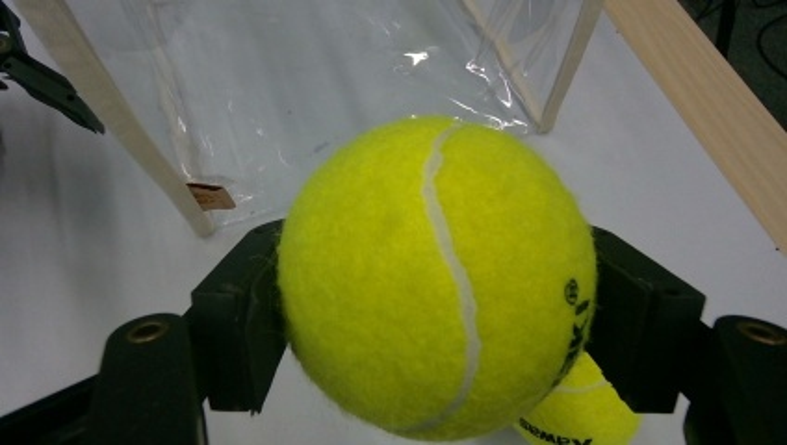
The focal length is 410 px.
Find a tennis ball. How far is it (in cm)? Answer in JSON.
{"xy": [438, 256], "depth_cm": 6.2}
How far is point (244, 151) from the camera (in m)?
0.273
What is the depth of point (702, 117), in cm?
32.7
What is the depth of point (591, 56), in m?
0.319
